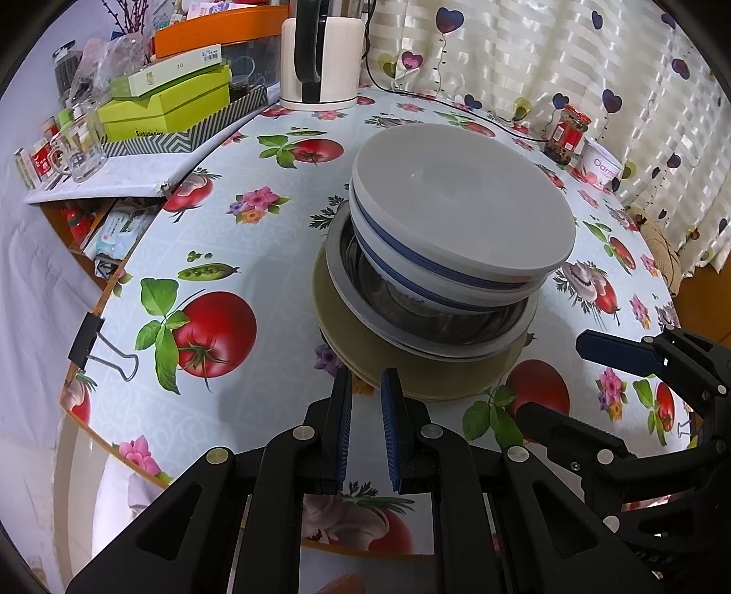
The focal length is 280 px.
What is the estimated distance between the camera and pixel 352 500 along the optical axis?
0.434 feet

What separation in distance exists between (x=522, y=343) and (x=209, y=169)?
14.20 inches

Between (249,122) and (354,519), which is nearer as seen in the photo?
(354,519)

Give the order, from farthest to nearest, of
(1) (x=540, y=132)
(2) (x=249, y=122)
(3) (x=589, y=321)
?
(1) (x=540, y=132), (2) (x=249, y=122), (3) (x=589, y=321)

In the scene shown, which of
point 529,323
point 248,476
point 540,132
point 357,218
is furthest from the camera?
point 540,132

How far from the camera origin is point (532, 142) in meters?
0.468

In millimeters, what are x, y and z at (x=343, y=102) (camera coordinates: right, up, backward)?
(-34, 347, -384)

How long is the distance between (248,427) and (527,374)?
0.650ft

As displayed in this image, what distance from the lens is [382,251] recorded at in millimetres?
105

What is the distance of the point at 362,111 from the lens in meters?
0.397

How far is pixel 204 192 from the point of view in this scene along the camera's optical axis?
0.824ft

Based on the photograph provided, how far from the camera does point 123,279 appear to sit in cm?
18.6

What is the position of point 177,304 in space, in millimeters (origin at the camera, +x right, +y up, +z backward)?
(-143, 2, -183)

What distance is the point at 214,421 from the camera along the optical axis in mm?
146

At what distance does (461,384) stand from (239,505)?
12.3cm

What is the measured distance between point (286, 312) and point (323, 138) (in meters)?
0.264

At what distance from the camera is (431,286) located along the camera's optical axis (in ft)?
0.338

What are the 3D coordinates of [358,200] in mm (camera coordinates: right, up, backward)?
(-2, 42, -107)

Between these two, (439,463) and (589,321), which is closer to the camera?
(439,463)

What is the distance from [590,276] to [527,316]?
218 mm

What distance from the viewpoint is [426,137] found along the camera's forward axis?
5.17 inches

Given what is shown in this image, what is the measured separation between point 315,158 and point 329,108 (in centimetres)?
17.9

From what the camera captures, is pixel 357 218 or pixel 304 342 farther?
pixel 304 342
